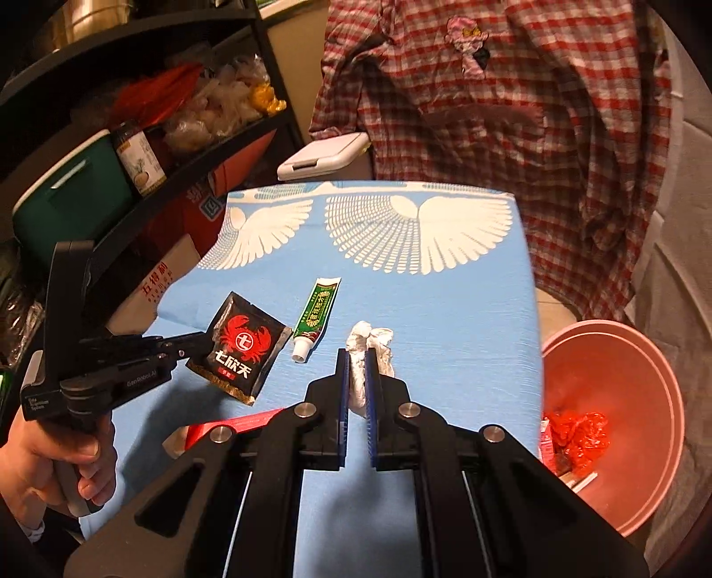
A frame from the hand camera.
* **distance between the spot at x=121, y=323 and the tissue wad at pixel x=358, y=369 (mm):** 494
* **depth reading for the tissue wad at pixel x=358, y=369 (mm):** 116
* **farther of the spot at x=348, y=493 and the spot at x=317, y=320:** spot at x=317, y=320
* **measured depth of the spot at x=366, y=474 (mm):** 156
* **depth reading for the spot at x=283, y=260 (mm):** 359
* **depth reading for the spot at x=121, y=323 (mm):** 360
